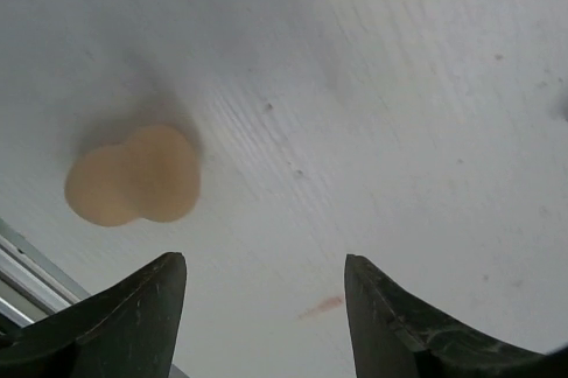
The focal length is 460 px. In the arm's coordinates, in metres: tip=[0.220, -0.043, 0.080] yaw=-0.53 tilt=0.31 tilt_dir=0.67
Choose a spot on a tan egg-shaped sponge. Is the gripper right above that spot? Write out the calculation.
Tan egg-shaped sponge: at (144, 177)
Going straight down, the gripper lands at: (251, 167)
Error right in the image: about -0.042 m
Error up in the image: about 0.012 m, ignoring height (the point only appears below the landing spot because of the viewpoint)
Image right, in the arm's axes = (cos(yaw), sin(yaw)) = (cos(-0.53), sin(-0.53)) = (0.863, -0.506)
Image up, in the arm's axes = (-sin(yaw), cos(yaw)) = (0.506, 0.863)
Move = error right * image right + error up * image up = -0.042 * (0.863, -0.506) + 0.012 * (0.506, 0.863) = (-0.030, 0.032) m
New position = tip + move = (0.220, -0.043) + (-0.030, 0.032) = (0.190, -0.011) m
Distance to move = sqrt((-0.030)^2 + 0.032^2) = 0.044 m
Lined up (within 0.02 m)? 0.044 >= 0.02, so no
